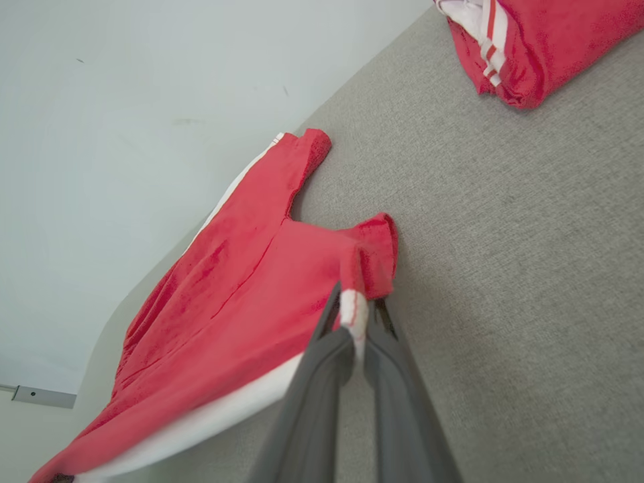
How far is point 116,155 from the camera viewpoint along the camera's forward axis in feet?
2.190

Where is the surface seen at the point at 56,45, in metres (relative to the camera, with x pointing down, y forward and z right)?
(-0.296, 0.543, -0.402)

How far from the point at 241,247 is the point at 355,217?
12.9cm

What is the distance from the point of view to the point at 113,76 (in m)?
0.575

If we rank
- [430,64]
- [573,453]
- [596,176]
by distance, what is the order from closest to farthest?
[573,453] < [596,176] < [430,64]

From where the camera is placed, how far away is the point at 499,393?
0.424ft

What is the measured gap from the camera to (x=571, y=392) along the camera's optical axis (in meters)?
0.110

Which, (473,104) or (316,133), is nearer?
(473,104)

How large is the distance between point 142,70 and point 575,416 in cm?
68.6

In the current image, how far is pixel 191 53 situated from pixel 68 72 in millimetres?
202

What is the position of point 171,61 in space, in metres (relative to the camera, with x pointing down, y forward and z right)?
(-0.282, 0.559, -0.236)

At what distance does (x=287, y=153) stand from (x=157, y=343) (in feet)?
0.720

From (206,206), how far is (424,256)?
0.642 metres

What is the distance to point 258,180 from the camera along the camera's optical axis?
0.352 meters

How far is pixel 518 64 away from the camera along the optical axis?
17.8cm

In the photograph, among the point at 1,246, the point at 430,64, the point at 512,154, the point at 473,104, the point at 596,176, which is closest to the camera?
the point at 596,176

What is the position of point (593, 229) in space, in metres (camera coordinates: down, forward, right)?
(-0.006, 0.134, 0.121)

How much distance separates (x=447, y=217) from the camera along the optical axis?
18.8 centimetres

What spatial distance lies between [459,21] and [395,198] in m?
0.137

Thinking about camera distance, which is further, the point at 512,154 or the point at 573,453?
the point at 512,154

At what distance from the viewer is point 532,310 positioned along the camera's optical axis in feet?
0.447

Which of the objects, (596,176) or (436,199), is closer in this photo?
(596,176)

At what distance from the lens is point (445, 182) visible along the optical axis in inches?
7.88
